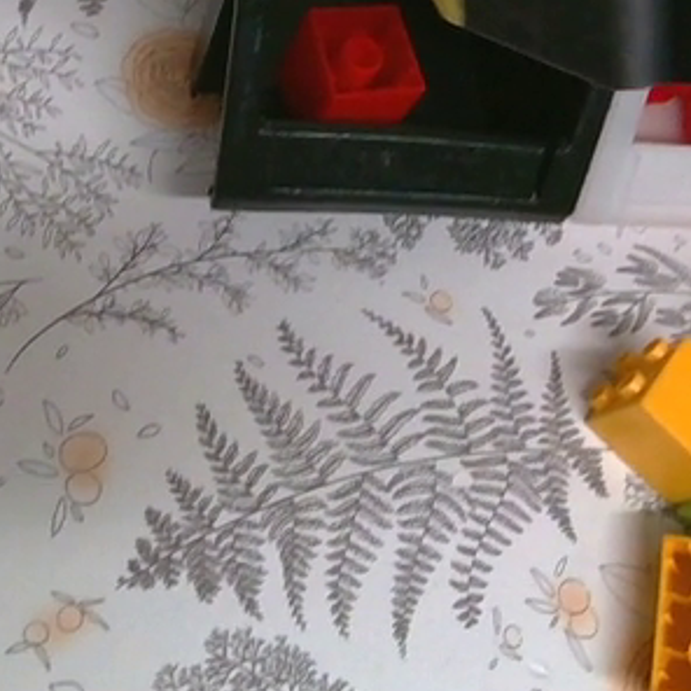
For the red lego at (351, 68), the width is 1.7 inches.
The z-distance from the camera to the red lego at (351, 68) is 11.1 inches.
